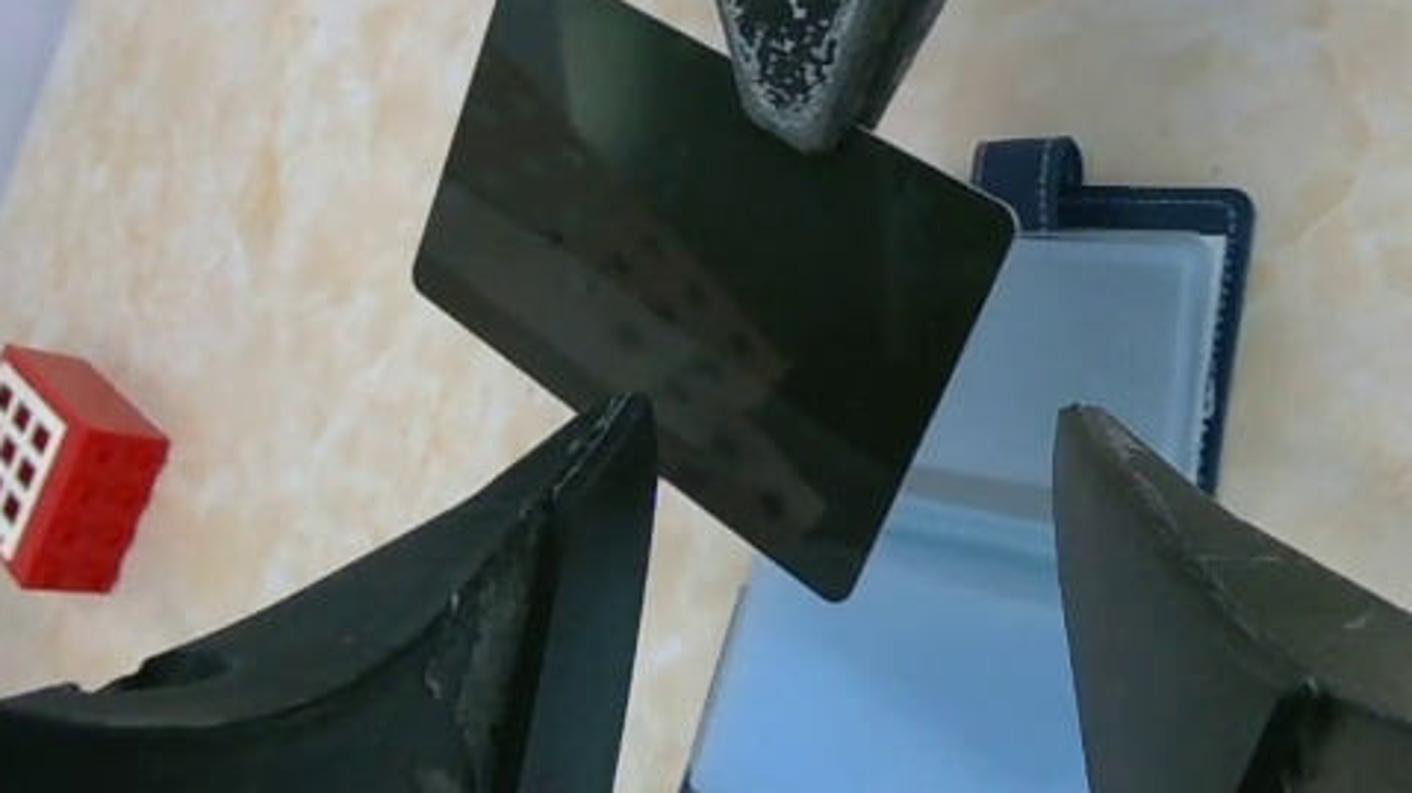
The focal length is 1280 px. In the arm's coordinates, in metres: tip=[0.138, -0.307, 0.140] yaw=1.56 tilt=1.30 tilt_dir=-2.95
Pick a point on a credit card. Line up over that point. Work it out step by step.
Credit card: pixel (717, 278)
Where the gripper would land: (843, 439)
Error right in the picture ~ -0.013 m
Error up in the picture ~ 0.020 m
Picture right, in the arm's axes = (cos(yaw), sin(yaw)) = (cos(1.56), sin(1.56)) = (0.011, 1.000)
Picture up, in the arm's axes = (-sin(yaw), cos(yaw)) = (-1.000, 0.011)
Move = error right * picture right + error up * picture up = -0.013 * (0.011, 1.000) + 0.020 * (-1.000, 0.011) = (-0.020, -0.013) m
Goal = tip + move = (0.138, -0.307) + (-0.020, -0.013) = (0.118, -0.320) m
Length of the move = sqrt((-0.020)**2 + (-0.013)**2) = 0.024 m
Already lined up (within 0.02 m)? 0.024 >= 0.02, so no
